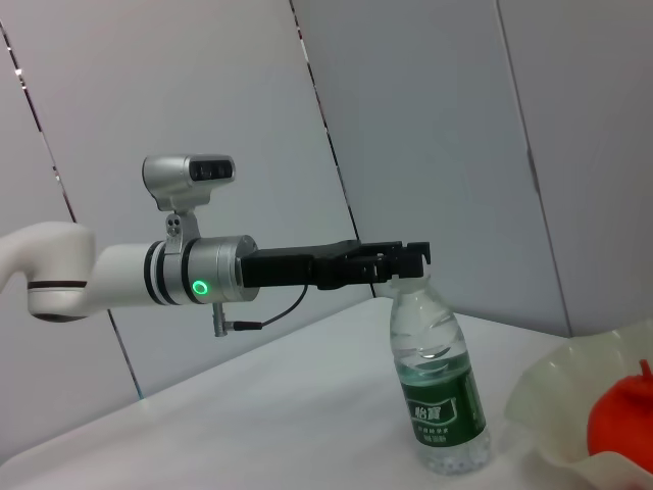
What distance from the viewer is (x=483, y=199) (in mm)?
738

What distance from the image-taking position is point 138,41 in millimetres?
846

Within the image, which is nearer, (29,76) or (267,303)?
(29,76)

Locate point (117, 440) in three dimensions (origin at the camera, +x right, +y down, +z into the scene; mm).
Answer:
(-261, 236, 756)

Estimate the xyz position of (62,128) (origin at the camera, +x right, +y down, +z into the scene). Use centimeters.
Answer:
(-35.1, -15.3, 80.9)

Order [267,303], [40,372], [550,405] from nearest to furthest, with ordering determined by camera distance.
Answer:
[550,405]
[40,372]
[267,303]

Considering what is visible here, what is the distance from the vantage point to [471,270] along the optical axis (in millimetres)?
804

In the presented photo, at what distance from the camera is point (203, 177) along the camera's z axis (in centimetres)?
53.3

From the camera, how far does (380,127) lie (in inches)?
33.82

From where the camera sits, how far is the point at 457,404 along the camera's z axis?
0.48 m

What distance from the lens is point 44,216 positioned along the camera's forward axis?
0.80m

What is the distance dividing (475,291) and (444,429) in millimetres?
354

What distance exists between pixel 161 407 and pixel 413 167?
1.512 ft

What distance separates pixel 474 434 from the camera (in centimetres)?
48.7

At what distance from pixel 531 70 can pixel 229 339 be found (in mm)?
567

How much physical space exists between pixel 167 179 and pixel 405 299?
222 mm

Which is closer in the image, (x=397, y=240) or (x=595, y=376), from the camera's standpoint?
(x=595, y=376)

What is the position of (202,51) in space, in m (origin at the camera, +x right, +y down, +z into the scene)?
(-0.186, -0.277, 0.885)

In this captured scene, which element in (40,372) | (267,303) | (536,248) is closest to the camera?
(536,248)

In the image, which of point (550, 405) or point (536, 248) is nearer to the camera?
point (550, 405)

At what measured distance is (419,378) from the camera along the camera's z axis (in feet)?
1.57

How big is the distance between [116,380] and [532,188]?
60.1 centimetres

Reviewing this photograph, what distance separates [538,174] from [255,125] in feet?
1.45
